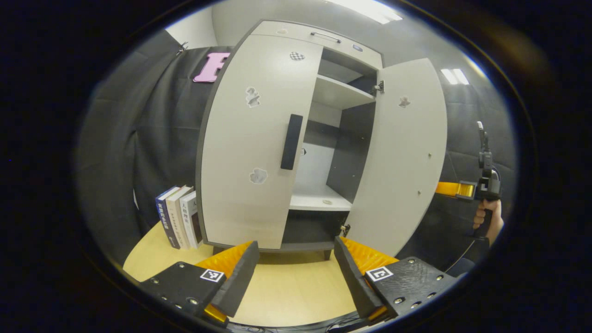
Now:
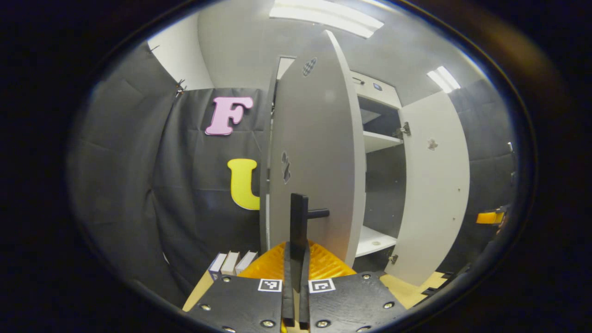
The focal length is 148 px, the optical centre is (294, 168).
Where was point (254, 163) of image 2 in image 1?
hidden
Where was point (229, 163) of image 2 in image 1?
hidden
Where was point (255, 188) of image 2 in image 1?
hidden
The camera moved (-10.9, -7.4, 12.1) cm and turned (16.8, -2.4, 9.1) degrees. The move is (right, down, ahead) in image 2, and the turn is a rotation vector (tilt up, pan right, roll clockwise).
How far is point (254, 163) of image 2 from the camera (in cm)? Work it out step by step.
In image 1: hidden, so can't triangulate
Depth by eye ~ 41.9 cm
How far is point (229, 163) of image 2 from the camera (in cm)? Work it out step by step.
In image 1: hidden, so can't triangulate
Depth by eye ~ 40.2 cm
